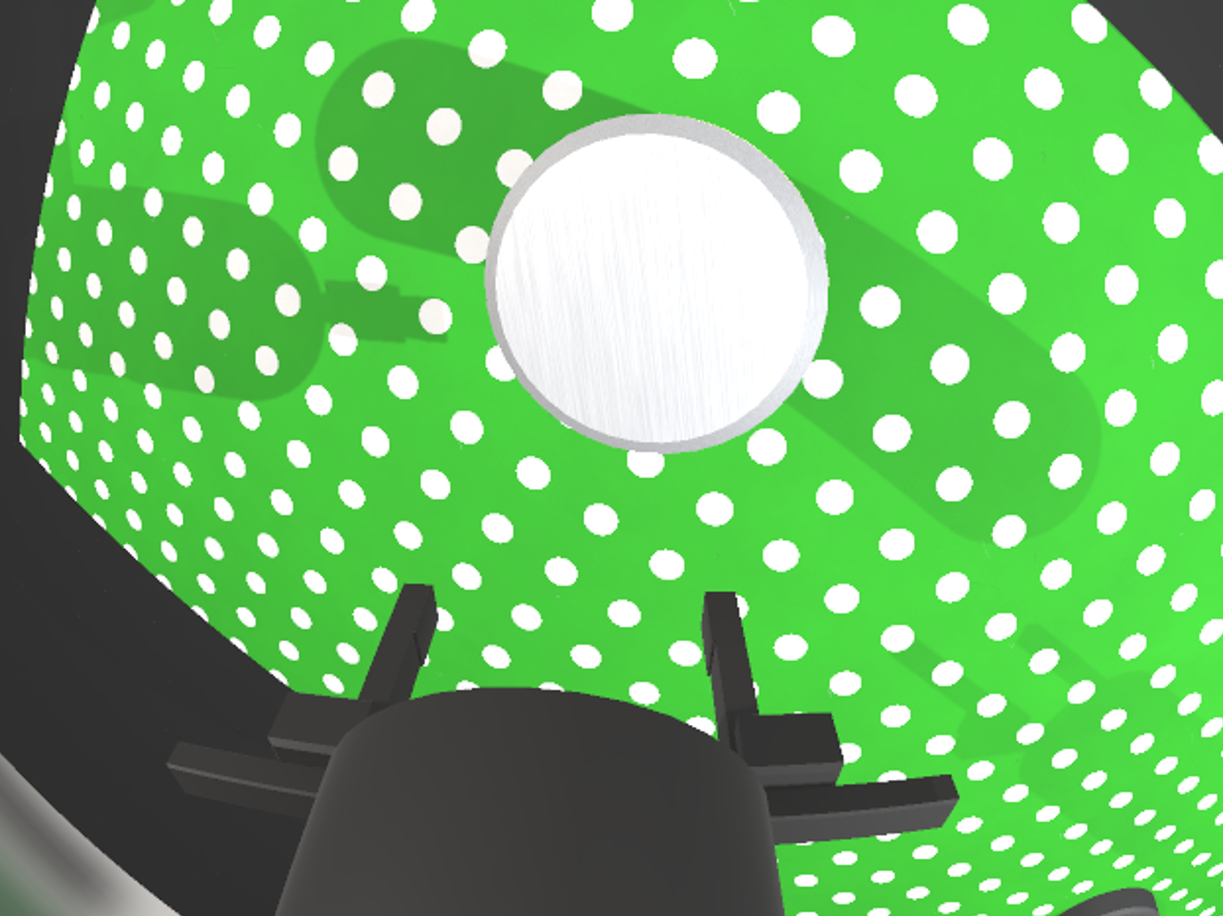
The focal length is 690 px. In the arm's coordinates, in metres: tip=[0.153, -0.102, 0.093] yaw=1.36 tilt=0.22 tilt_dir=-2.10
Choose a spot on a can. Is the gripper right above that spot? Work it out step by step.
Can: at (655, 284)
Going straight down, the gripper lands at: (667, 401)
Error right in the image ≈ 0.014 m
Error up in the image ≈ 0.065 m
Image right, in the arm's axes = (cos(yaw), sin(yaw)) = (cos(1.36), sin(1.36)) = (0.209, 0.978)
Image up, in the arm's axes = (-sin(yaw), cos(yaw)) = (-0.978, 0.209)
Move = error right × image right + error up × image up = 0.014 × (0.209, 0.978) + 0.065 × (-0.978, 0.209) = (-0.061, 0.027) m
Goal = tip + move = (0.153, -0.102) + (-0.061, 0.027) = (0.092, -0.075) m
Distance to move = √((-0.061)² + 0.027²) = 0.067 m
Lined up (within 0.02 m)? 0.067 ≥ 0.02, so no
